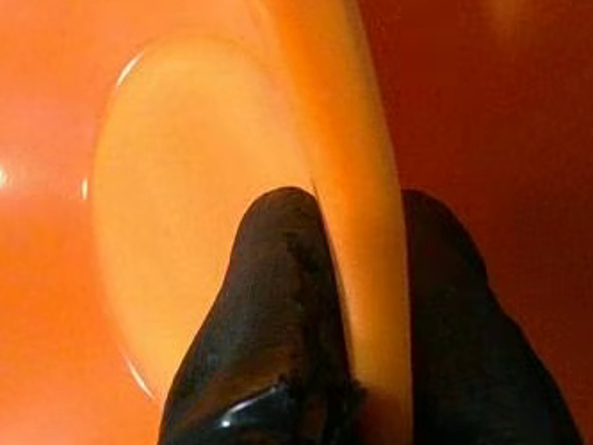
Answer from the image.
Q: Tell me how far into the scene the spot at 451,321 sits, measured from the camera.
[A] 121 mm
[B] 67 mm
A: [B] 67 mm
Q: From the camera's point of view, is the spot at 186,187 more than 100 mm away?
[A] No
[B] Yes
A: [B] Yes
Q: How far away from the viewer does the spot at 460,396 sit?
[A] 121 mm
[B] 62 mm
[C] 237 mm
A: [B] 62 mm
Q: camera to the spot at 419,342 distance pls
[A] 30 mm
[B] 65 mm
[C] 44 mm
A: [B] 65 mm
Q: I want to know how far the spot at 125,344 is from the camera.
[A] 18 mm
[B] 176 mm
[C] 38 mm
[D] 82 mm
A: [B] 176 mm
